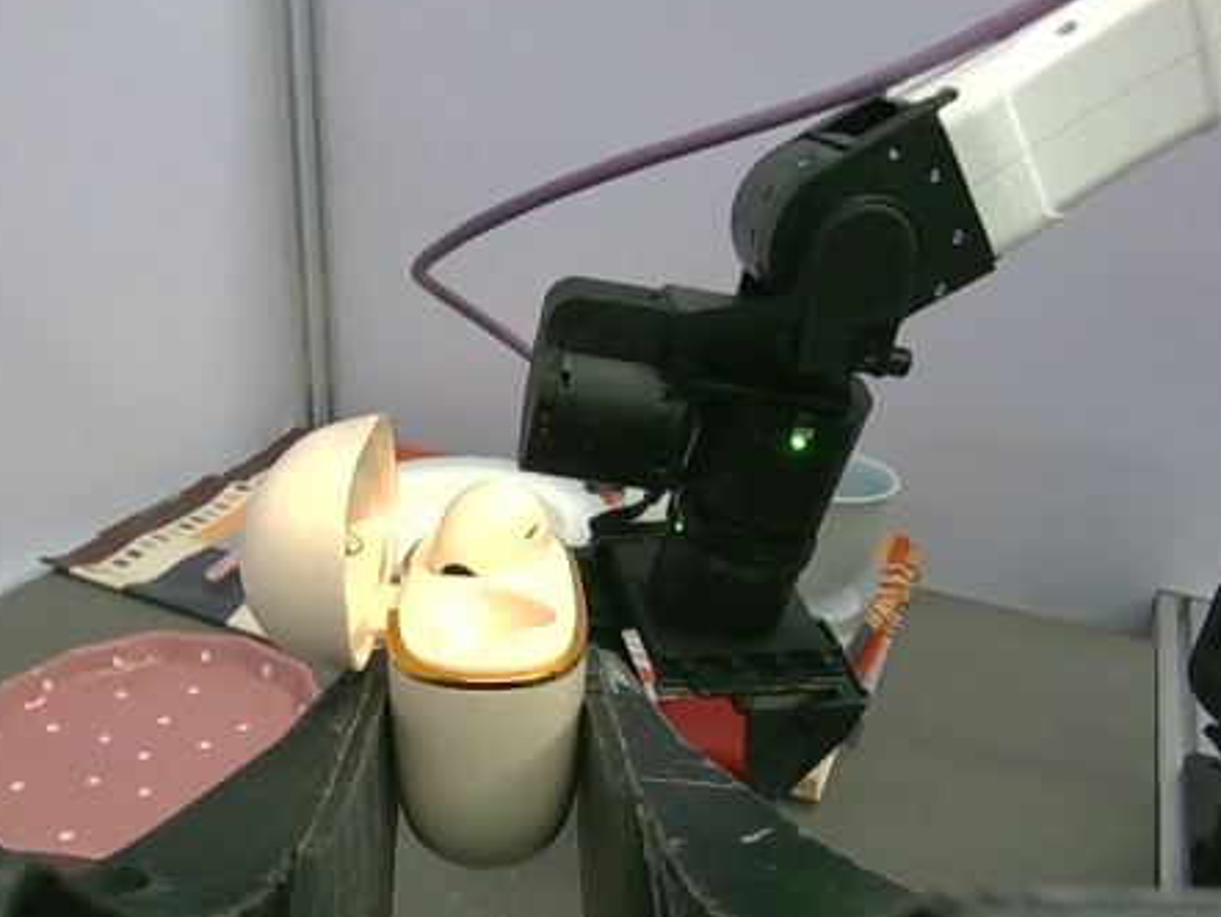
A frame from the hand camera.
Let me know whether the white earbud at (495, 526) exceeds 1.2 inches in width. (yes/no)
No
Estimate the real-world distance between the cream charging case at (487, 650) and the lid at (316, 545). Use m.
0.021 metres
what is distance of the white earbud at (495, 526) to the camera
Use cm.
12.9 centimetres
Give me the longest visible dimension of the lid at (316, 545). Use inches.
1.1 inches
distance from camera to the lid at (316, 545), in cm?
11.1 centimetres
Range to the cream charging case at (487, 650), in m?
0.115 metres
